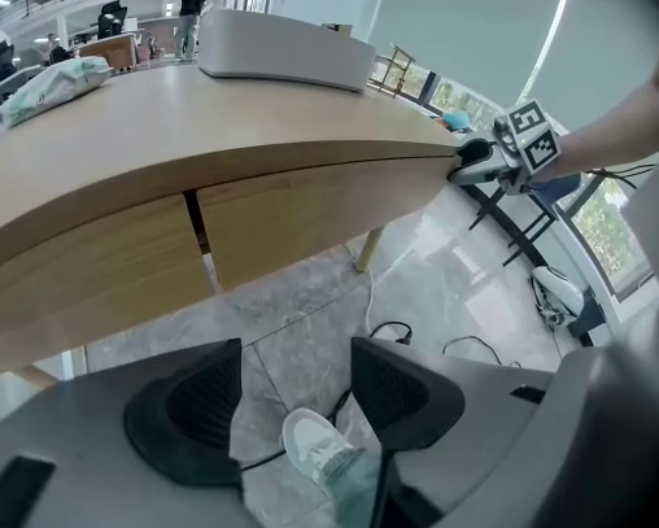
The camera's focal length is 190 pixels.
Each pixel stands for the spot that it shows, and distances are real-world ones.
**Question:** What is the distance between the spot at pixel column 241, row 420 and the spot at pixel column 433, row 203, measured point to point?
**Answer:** 138.5 centimeters

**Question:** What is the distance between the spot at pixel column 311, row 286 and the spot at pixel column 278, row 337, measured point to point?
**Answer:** 17.9 centimeters

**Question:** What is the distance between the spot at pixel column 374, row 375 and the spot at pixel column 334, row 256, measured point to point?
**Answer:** 58.4 centimeters

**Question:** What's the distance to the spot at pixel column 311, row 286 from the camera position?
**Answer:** 57.2 centimeters

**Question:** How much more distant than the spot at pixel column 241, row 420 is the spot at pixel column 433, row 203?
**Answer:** 83.4 centimeters

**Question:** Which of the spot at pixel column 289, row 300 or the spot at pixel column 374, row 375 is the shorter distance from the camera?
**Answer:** The spot at pixel column 374, row 375

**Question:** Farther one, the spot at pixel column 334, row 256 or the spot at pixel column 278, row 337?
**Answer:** The spot at pixel column 334, row 256

